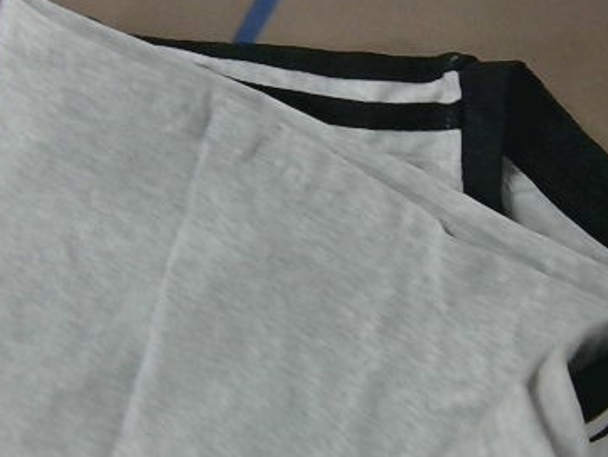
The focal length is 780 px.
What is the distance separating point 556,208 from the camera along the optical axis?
0.962ft

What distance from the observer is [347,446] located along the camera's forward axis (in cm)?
33.4

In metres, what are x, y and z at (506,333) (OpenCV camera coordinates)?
(0.079, 0.041, 0.300)

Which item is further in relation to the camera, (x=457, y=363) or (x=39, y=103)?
(x=39, y=103)

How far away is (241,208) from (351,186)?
5.2 centimetres

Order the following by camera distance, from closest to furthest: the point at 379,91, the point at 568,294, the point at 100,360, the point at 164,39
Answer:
the point at 568,294 → the point at 379,91 → the point at 164,39 → the point at 100,360

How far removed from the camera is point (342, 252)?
326mm

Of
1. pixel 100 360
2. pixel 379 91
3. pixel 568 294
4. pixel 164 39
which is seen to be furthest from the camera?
pixel 100 360

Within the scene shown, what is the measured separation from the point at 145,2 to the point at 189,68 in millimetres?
39

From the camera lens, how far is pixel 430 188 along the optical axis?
31.0cm

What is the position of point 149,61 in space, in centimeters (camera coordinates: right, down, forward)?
(-6.9, -7.5, 35.8)

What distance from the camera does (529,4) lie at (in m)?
0.295

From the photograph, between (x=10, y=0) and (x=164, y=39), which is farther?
(x=10, y=0)

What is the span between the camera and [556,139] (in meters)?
0.291

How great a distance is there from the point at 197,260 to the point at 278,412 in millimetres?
76

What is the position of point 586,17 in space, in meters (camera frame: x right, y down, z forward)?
(0.108, -0.081, 0.287)

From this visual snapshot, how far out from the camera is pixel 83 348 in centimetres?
38.3

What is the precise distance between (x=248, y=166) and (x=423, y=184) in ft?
0.259

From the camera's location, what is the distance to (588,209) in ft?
0.944

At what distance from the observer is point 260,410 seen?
0.349 m

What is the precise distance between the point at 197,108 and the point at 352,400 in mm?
143

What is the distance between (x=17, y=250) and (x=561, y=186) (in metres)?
0.259
